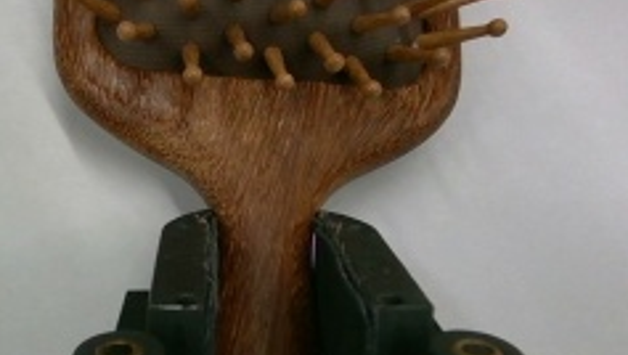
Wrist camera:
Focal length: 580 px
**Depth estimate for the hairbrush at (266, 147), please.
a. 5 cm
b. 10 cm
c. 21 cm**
b. 10 cm

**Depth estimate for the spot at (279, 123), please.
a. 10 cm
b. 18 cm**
a. 10 cm

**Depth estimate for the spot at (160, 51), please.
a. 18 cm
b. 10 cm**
b. 10 cm

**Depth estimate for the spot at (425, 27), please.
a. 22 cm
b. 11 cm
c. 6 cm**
b. 11 cm

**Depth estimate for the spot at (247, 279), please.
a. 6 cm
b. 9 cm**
b. 9 cm

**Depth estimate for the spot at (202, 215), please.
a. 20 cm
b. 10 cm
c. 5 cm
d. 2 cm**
b. 10 cm

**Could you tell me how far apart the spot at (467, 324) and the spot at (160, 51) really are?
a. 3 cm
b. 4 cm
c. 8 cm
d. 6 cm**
c. 8 cm

